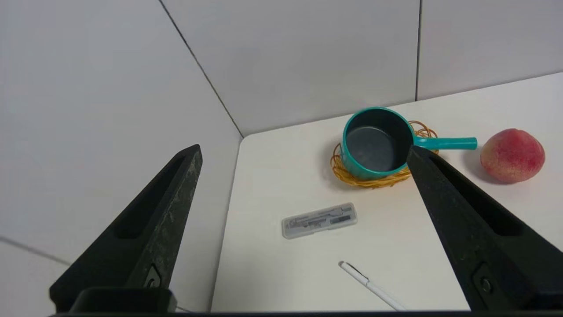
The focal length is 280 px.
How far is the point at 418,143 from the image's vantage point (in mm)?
444

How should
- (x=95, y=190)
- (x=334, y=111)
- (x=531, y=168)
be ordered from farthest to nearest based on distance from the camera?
(x=334, y=111) → (x=531, y=168) → (x=95, y=190)

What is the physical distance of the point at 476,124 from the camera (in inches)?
20.39

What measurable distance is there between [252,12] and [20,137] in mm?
371

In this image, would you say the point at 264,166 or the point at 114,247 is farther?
the point at 264,166

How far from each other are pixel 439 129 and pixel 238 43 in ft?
1.348

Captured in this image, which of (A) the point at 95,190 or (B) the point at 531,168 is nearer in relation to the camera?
(A) the point at 95,190

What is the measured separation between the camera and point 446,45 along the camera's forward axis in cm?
50.3

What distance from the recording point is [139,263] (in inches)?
2.71

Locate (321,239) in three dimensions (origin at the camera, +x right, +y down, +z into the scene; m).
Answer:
(0.068, 0.132, 0.475)

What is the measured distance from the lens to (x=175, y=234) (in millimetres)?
93

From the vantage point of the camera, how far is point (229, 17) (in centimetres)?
48.2

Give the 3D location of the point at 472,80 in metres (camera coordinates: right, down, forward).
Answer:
(0.379, -0.158, 0.556)

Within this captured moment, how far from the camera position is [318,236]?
48.0cm

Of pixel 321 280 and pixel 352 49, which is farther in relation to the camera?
pixel 352 49

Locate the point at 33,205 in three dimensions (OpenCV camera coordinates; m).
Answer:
(-0.216, 0.040, 0.244)

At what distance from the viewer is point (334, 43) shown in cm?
51.2

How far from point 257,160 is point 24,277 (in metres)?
0.448

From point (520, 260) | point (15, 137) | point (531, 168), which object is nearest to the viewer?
point (520, 260)

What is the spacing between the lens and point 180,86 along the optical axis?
1.600ft

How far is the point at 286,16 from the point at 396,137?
279mm

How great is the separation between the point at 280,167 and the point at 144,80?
0.308 metres

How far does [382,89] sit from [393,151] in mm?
162
